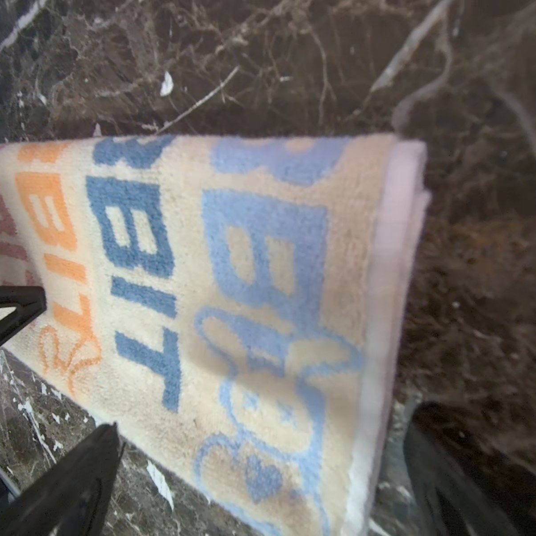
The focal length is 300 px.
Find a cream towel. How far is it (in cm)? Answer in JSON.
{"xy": [217, 257], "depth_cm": 10.2}
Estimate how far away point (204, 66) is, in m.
0.114
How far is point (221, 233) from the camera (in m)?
0.098
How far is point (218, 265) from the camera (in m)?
0.103
